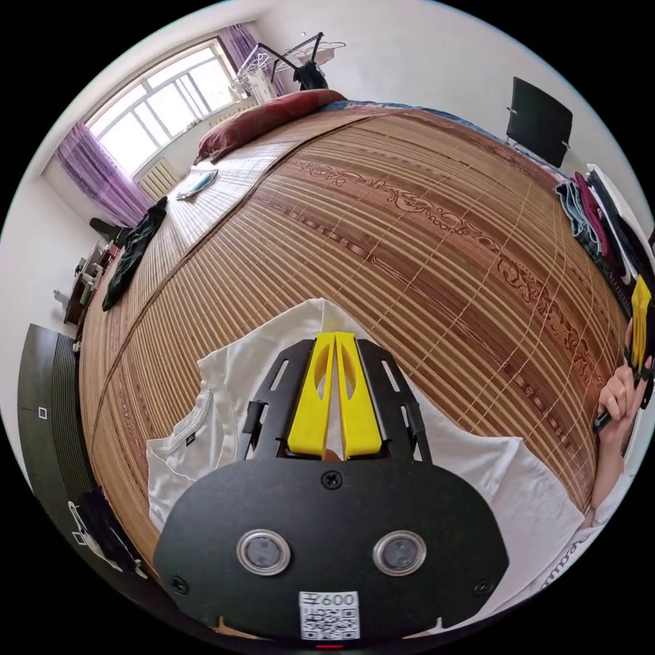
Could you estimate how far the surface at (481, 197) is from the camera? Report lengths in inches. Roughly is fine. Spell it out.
Eight inches

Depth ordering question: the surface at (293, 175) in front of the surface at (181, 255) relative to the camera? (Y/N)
Y

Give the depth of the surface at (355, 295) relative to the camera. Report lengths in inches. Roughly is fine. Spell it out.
Nine inches

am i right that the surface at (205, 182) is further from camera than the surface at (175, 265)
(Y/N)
Y

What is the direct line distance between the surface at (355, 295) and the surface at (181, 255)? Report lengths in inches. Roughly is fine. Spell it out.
Seventeen inches

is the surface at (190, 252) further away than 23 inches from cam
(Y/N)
N

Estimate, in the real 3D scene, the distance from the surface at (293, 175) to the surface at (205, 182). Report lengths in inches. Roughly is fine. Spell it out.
Twenty inches

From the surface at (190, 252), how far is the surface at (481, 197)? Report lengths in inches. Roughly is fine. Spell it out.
Twenty-three inches

